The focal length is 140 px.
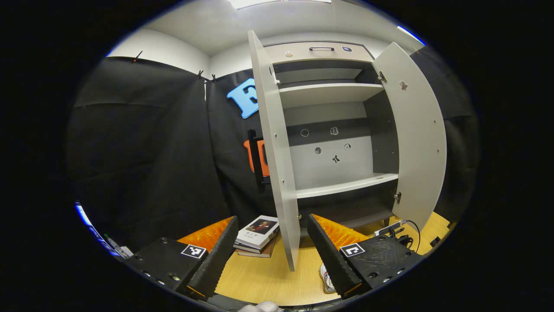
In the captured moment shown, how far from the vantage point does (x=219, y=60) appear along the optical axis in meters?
1.12

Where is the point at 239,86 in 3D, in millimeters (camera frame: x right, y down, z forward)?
(-267, -576, 845)

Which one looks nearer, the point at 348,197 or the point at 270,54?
the point at 270,54

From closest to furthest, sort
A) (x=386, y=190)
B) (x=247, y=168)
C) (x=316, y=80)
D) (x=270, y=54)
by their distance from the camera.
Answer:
1. (x=270, y=54)
2. (x=386, y=190)
3. (x=316, y=80)
4. (x=247, y=168)

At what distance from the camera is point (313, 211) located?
0.64 metres

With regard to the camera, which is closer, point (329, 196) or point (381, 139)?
point (381, 139)

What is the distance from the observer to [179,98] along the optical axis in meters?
0.62

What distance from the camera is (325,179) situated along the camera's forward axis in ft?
2.30

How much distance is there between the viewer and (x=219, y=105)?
0.86 m

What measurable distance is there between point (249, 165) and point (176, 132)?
0.52 m

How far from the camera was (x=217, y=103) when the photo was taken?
86.1cm

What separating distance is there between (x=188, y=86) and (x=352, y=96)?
97.3 cm

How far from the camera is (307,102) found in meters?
0.61

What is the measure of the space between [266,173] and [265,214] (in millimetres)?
354

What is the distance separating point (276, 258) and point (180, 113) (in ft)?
3.29

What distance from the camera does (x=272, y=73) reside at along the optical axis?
0.35 m

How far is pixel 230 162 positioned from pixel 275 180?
0.73 metres

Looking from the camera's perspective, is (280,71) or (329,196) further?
(329,196)

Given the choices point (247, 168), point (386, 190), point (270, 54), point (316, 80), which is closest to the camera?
point (270, 54)

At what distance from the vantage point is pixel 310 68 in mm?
472

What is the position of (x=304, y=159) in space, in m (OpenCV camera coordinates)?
(0.143, 0.008, 0.704)

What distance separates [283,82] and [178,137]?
0.67 metres

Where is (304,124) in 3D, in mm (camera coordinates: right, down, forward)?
(144, -193, 680)
